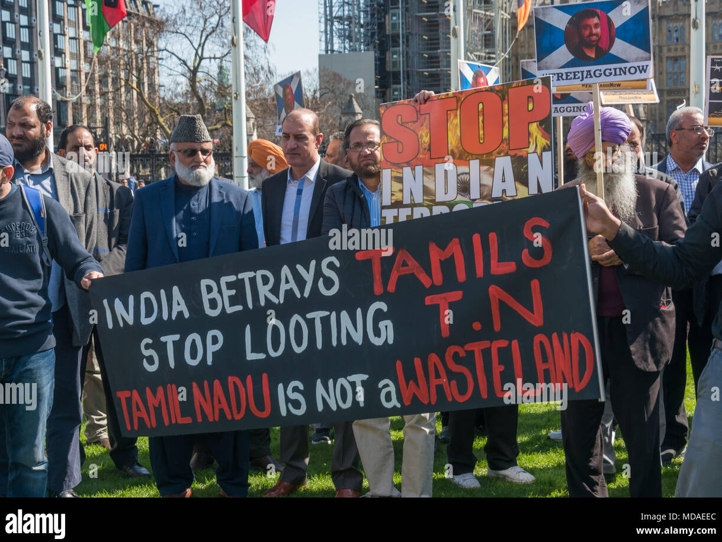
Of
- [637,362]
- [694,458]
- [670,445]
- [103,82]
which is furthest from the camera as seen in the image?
[103,82]

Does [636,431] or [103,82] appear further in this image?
[103,82]

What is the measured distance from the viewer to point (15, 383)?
4.20 metres

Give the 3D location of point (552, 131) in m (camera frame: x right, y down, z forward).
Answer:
(1.02, -0.74, 4.35)

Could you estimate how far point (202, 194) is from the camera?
5.01 metres

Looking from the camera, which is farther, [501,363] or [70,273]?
[70,273]

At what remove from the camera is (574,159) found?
20.9ft

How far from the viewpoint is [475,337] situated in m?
3.88

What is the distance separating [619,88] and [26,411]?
3833 mm

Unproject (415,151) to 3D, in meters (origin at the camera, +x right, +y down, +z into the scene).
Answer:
(0.32, -0.70, 4.78)

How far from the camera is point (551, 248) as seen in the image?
3.73m

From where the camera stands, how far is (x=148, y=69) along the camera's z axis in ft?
108

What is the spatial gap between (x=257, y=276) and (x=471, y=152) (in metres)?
1.40

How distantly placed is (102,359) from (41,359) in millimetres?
1168

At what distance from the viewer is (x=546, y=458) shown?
602 cm

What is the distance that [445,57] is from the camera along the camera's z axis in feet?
214

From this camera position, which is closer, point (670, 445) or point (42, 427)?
point (42, 427)

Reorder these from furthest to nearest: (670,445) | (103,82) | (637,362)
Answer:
(103,82), (670,445), (637,362)

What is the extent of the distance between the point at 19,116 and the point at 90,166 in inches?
44.8

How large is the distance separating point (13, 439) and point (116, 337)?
74 centimetres

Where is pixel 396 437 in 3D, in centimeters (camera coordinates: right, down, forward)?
(29, 136, 671)

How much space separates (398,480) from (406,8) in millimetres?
66020

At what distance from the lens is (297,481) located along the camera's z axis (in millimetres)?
5407
